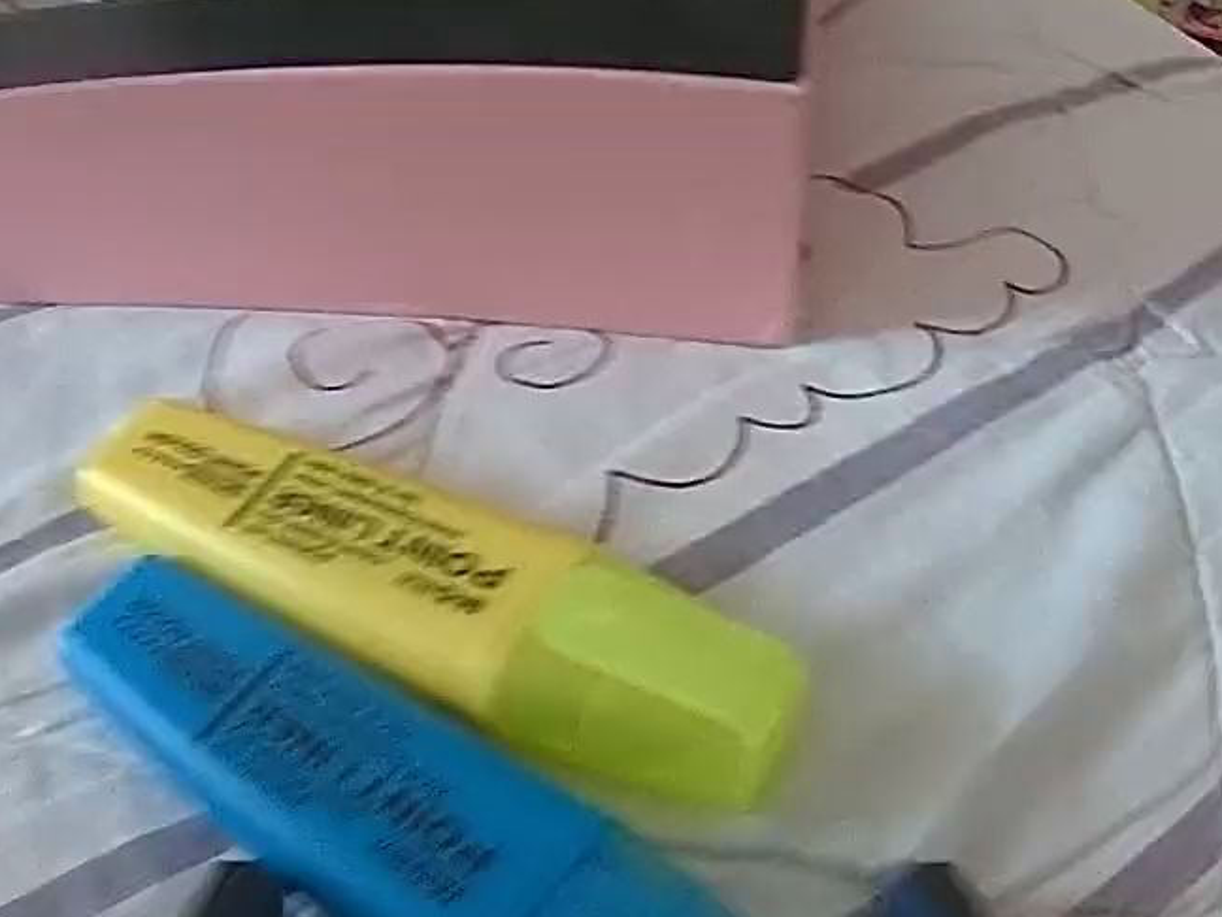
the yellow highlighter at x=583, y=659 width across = 2.3 cm
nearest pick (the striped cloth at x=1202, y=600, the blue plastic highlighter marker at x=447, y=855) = the blue plastic highlighter marker
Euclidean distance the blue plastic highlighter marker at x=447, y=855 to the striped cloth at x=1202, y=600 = 10.4 cm
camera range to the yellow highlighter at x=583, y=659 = 12.5 cm
